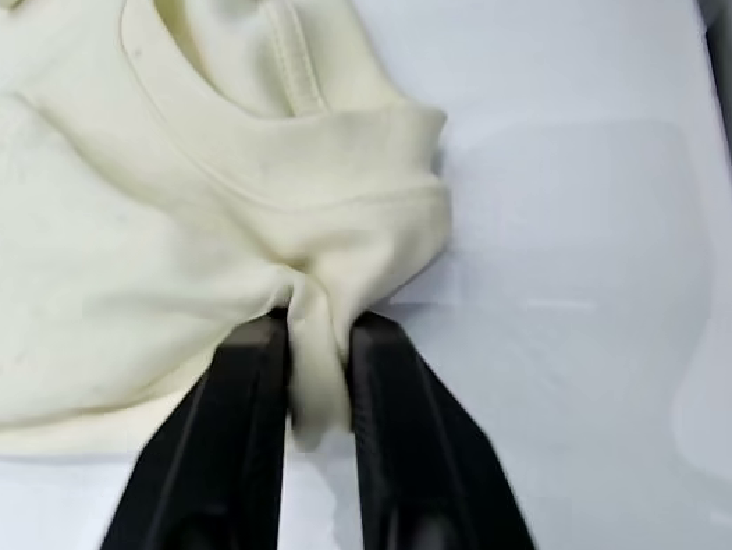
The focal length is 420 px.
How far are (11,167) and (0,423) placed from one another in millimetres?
78

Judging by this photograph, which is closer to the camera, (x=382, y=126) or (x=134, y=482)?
(x=134, y=482)

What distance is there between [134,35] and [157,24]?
0.012 m

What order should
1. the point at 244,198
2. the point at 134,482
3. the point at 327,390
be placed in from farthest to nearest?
the point at 244,198, the point at 327,390, the point at 134,482

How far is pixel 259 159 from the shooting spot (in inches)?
3.97

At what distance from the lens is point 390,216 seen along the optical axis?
0.091 m

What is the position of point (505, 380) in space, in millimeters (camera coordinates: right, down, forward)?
(31, 24, 94)

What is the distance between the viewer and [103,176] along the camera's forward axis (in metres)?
0.120

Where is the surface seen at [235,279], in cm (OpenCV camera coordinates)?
(-3.0, 0.1, 9.4)

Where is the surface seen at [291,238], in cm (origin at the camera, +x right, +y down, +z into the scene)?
(-1.7, -0.8, 9.4)

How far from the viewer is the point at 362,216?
0.091 metres

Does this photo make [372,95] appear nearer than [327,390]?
No

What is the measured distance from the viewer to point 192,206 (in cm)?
10.6

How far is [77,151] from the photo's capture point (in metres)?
0.124

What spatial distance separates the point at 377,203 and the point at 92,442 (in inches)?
3.66

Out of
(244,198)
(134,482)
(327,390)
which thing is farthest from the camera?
(244,198)

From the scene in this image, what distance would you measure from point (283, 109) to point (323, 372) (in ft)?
0.216

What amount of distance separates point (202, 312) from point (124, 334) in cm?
2.2

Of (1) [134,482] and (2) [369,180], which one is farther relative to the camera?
(2) [369,180]

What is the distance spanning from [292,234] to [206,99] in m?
0.044

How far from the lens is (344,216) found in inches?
3.63

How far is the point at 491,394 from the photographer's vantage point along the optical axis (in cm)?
9.4

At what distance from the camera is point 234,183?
0.338 feet
